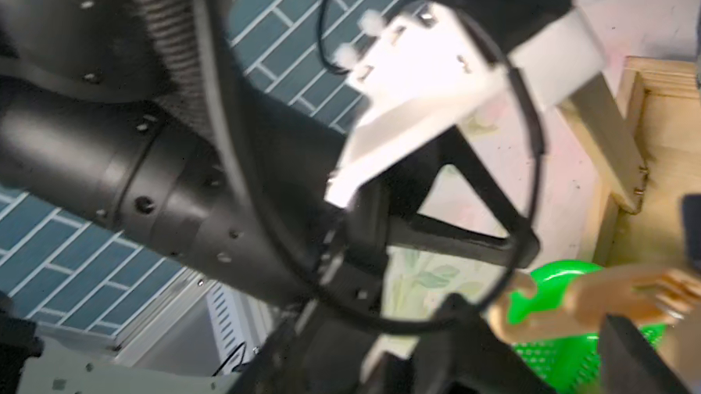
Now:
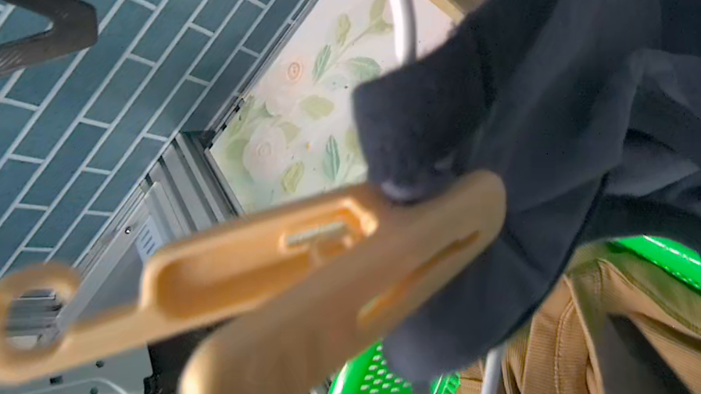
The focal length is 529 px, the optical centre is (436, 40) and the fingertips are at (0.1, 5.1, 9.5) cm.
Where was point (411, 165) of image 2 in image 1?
out of view
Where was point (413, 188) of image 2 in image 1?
out of view
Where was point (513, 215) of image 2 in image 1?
out of view
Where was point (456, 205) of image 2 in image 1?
out of view
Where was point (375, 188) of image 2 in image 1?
[691, 266]
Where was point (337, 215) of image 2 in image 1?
[659, 279]
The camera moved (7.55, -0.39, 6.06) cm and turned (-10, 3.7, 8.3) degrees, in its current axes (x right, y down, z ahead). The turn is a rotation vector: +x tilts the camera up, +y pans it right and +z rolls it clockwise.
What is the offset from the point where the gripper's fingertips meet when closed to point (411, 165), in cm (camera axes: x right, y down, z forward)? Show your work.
Same point in image 1: out of view, so can't triangulate
Depth ≈ 8.7 cm
Right of the camera = (x - centre x) · depth / focal length = (411 - 436) · 8.7 / 529 = -0.4 cm
Down from the camera = (y - centre y) · depth / focal length = (165 - 40) · 8.7 / 529 = 2.1 cm
Offset = (right, down, depth) - fingertips = (-0.4, 2.1, 8.7) - (0.1, 5.1, 9.5) = (-0.5, -3.0, -0.8) cm
Would the fingertips close on that exact spot? no
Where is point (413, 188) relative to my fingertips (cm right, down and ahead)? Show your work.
Same point in image 1: out of view, so can't triangulate
Depth ≈ 8.7 cm
Right of the camera = (x - centre x) · depth / focal length = (413 - 436) · 8.7 / 529 = -0.4 cm
Down from the camera = (y - centre y) · depth / focal length = (188 - 40) · 8.7 / 529 = 2.4 cm
Offset = (right, down, depth) - fingertips = (-0.4, 2.4, 8.7) - (0.1, 5.1, 9.5) = (-0.5, -2.7, -0.8) cm
Would the fingertips close on that exact spot? no
